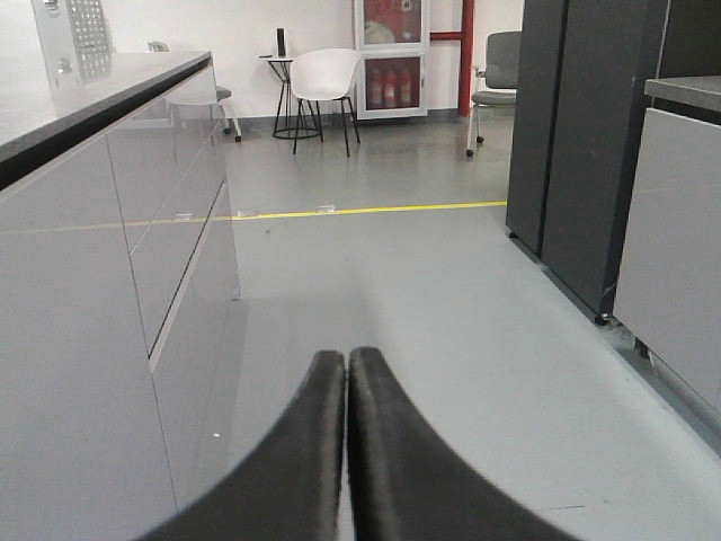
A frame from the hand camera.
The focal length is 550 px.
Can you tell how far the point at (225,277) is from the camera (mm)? 1841 mm from the camera.
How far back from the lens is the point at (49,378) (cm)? It's roughly 57.6 cm from the lens.
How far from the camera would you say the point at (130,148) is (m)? Maybe 0.861 m.
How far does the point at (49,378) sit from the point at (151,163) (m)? Close to 0.501 m.
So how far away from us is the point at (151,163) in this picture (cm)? Maybe 98.9 cm.
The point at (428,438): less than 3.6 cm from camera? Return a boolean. false
